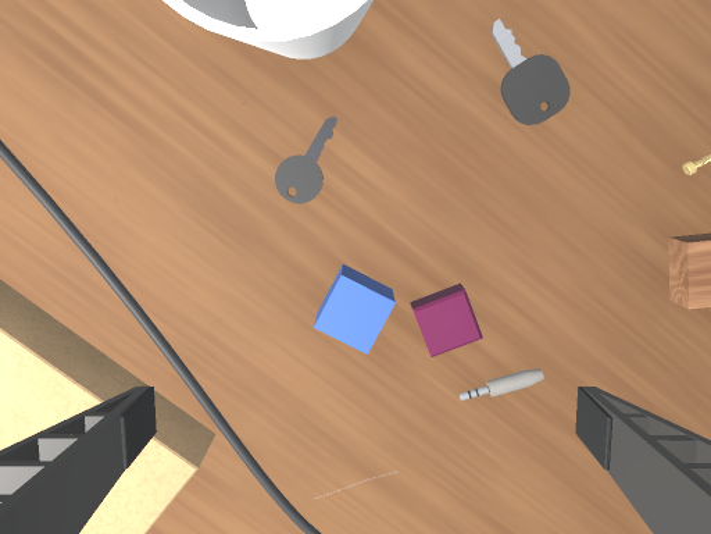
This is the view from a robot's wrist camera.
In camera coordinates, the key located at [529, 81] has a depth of 26 centimeters.
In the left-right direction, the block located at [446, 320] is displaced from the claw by 4 centimeters to the right.
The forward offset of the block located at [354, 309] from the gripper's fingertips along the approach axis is 10 centimeters.
